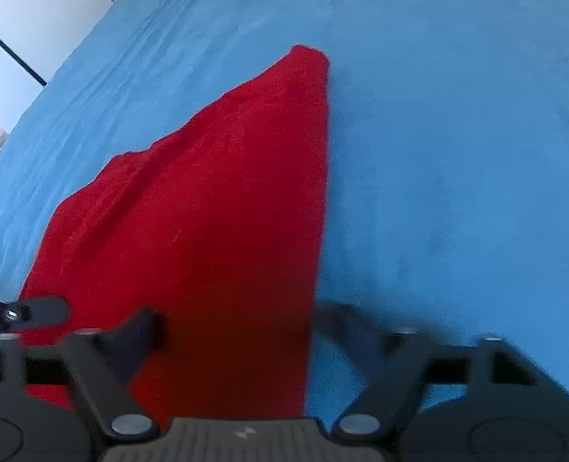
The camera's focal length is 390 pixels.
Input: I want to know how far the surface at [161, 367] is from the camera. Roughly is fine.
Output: 132 mm
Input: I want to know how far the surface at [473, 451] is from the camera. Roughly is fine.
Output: 49 mm
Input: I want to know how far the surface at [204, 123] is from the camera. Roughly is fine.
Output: 203 mm
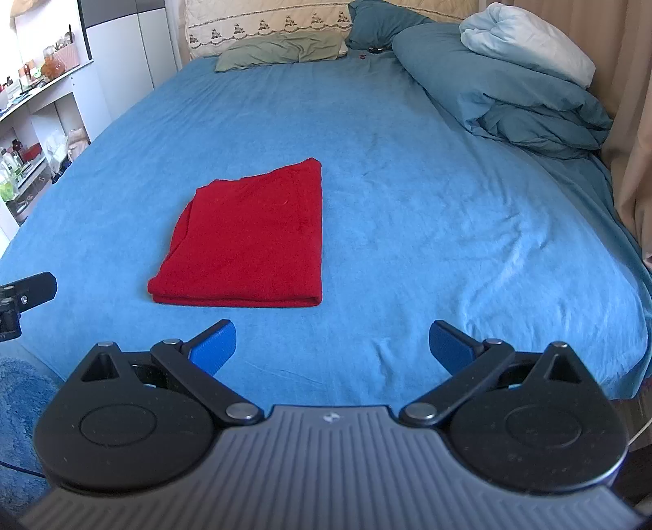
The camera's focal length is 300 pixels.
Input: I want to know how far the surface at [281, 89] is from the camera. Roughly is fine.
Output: 931 mm
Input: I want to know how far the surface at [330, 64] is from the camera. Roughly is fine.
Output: 1148 mm
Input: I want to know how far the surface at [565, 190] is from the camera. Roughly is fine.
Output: 502 mm
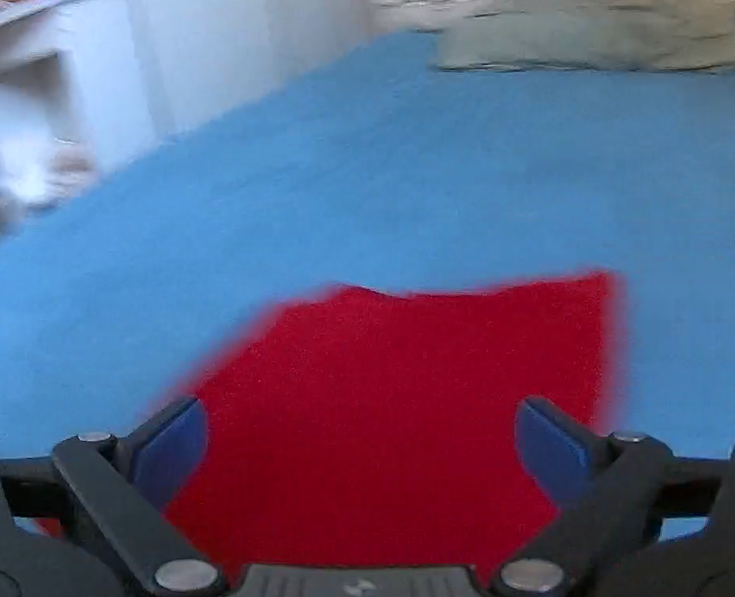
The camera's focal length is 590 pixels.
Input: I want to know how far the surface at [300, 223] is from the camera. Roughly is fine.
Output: 541 mm
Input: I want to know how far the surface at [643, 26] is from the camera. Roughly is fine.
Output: 917 mm
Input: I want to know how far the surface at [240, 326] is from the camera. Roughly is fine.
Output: 398 mm
